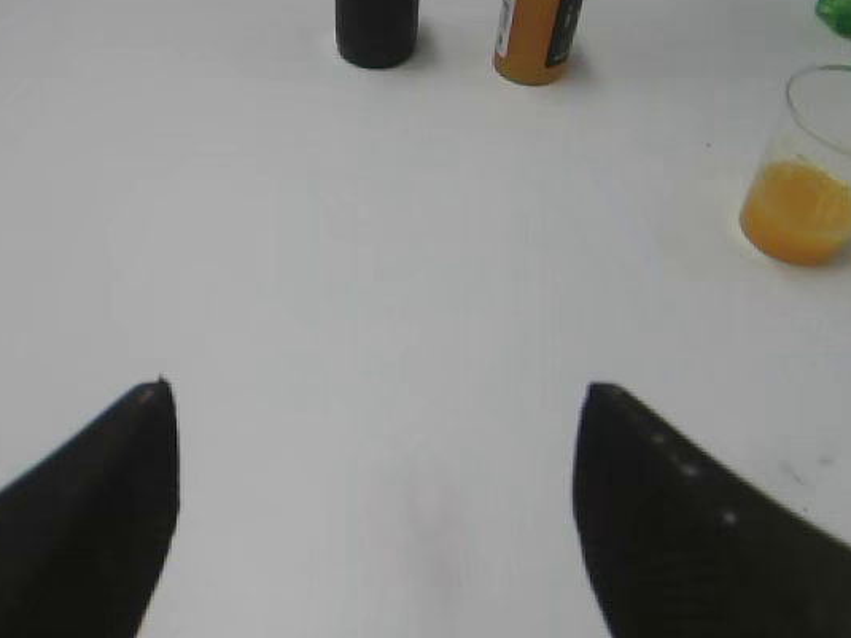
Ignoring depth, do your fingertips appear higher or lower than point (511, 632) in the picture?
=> higher
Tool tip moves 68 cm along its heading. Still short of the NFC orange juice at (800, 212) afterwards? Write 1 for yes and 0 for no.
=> 0
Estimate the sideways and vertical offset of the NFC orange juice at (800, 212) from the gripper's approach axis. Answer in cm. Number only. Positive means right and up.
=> (22.3, -6.0)
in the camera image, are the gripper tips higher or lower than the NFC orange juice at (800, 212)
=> lower
